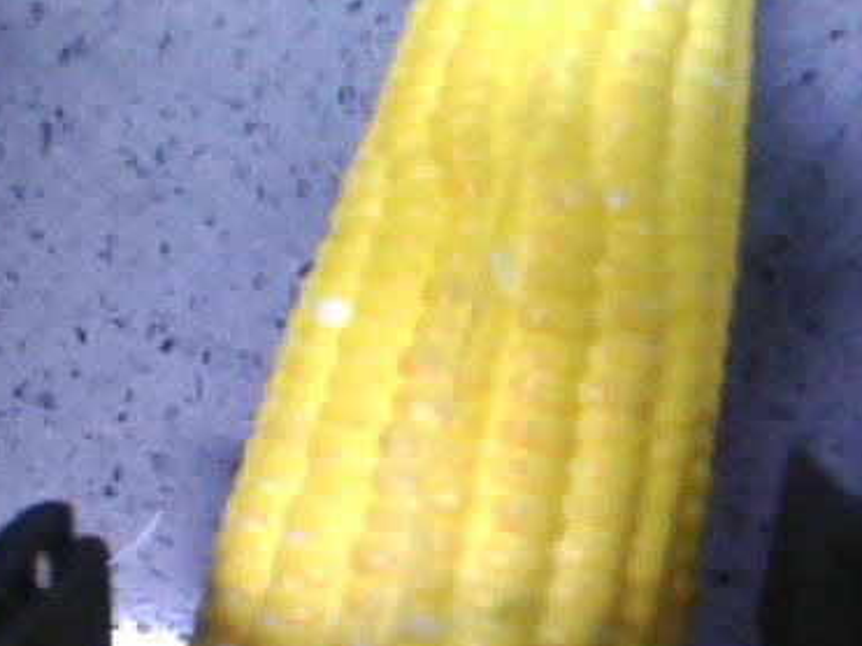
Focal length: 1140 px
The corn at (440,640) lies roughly 1.3 cm from the fingertips.
